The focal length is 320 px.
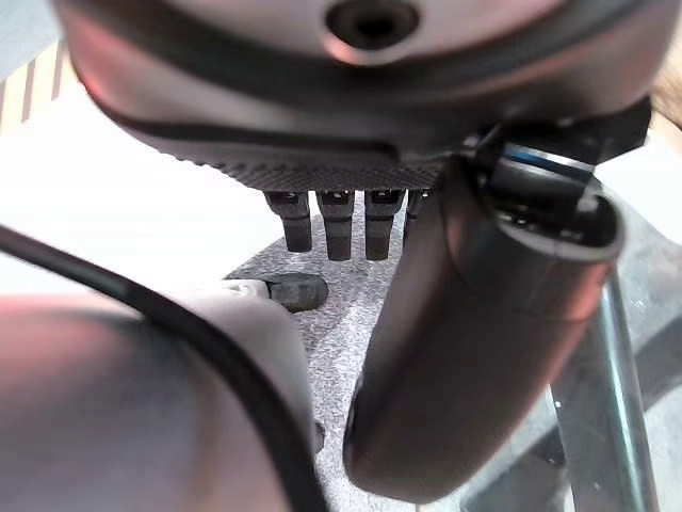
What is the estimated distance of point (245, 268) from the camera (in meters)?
0.569

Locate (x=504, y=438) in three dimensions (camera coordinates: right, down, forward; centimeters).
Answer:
(3.6, 4.2, 8.1)

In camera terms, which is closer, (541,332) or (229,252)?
(541,332)

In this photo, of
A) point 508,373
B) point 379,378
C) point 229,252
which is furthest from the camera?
point 229,252

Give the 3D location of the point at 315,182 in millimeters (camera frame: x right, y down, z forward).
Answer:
(-10, -22, 80)

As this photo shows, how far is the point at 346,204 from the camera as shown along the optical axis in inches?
4.95

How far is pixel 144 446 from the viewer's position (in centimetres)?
4.7

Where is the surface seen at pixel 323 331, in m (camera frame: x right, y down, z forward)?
(-0.064, 0.109, 0.586)

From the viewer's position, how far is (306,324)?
0.581 m

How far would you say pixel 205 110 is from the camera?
0.053 metres

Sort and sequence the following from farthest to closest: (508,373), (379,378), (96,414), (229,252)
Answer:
1. (229,252)
2. (379,378)
3. (508,373)
4. (96,414)

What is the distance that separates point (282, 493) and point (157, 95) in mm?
68

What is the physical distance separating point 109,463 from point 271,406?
2.4cm

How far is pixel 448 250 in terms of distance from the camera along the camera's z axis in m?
0.061

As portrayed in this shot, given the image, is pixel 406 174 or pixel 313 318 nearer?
pixel 406 174

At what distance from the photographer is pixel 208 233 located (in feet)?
1.849

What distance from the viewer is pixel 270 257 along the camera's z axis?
1.890 feet

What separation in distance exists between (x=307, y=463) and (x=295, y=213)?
0.081 m

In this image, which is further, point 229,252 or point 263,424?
point 229,252

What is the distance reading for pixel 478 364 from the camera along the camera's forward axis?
0.225 feet

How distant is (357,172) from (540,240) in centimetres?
3.9

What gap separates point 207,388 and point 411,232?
0.054 meters

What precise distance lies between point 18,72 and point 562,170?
2.762 ft
